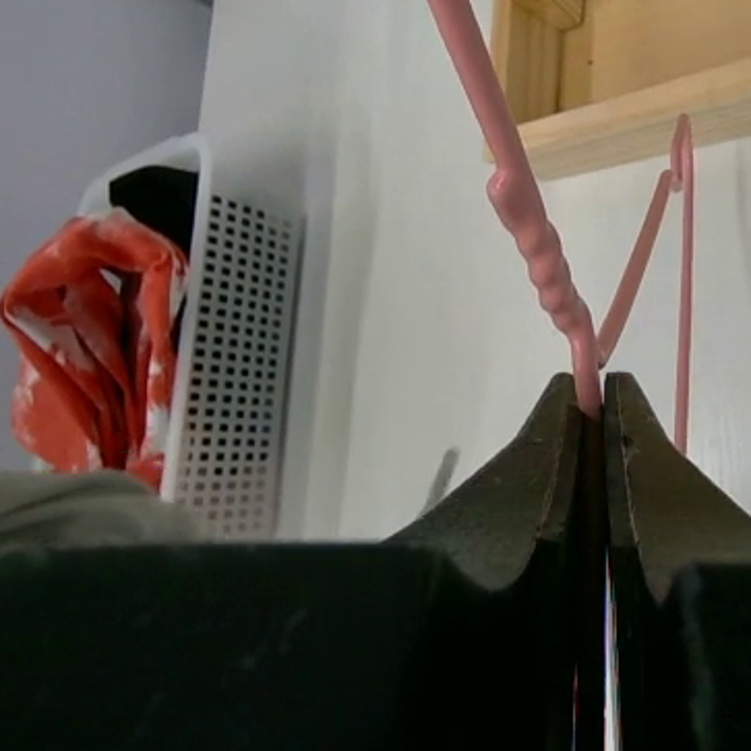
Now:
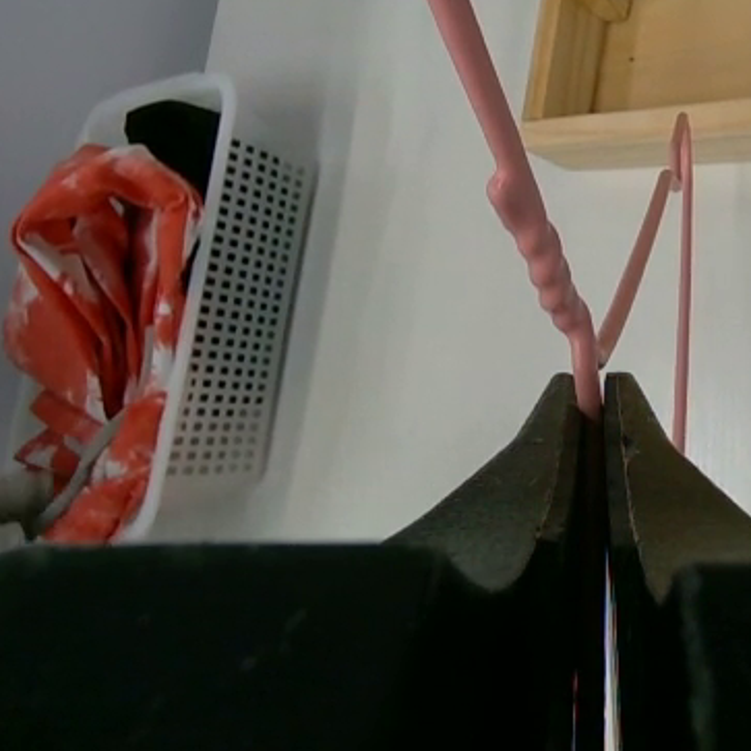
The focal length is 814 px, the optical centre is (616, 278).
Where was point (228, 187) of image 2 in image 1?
[212, 243]
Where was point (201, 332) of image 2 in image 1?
[196, 390]
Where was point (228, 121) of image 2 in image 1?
[206, 178]
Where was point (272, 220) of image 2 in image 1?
[261, 273]
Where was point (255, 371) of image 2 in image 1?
[256, 426]
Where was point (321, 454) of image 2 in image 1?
[328, 503]
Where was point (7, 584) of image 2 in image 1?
on the gripper
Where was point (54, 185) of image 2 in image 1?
[39, 255]
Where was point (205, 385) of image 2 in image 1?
[205, 444]
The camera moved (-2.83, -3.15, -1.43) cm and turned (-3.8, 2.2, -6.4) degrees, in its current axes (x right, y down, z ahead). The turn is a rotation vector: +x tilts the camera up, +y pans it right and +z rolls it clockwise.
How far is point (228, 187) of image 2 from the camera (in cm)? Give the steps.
Same point in image 1: (212, 243)
Lens distortion: small
Corrected for the turn = (212, 243) rotated by (3.8, -2.2, 6.4) degrees = (179, 140)
Parallax in x = 179 - 228 = -49 px
Pixels from centre = 179 - 616 = -437 px
Depth = (focal length * move right - pixels from centre * move ahead) / parallax = (814 * (-2.83) - (-437) * (-1.43)) / (-49) = (-2303.62 - 624.91) / (-49) = -2928.53 / (-49) = 59.8 cm
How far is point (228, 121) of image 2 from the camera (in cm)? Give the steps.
Same point in image 1: (206, 178)
Lens distortion: small
Corrected for the turn = (206, 178) rotated by (3.8, -2.2, 6.4) degrees = (178, 72)
Parallax in x = 178 - 228 = -50 px
Pixels from centre = 178 - 616 = -438 px
Depth = (focal length * move right - pixels from centre * move ahead) / parallax = (814 * (-2.83) - (-438) * (-1.43)) / (-50) = (-2303.62 - 626.34) / (-50) = -2929.96 / (-50) = 58.6 cm
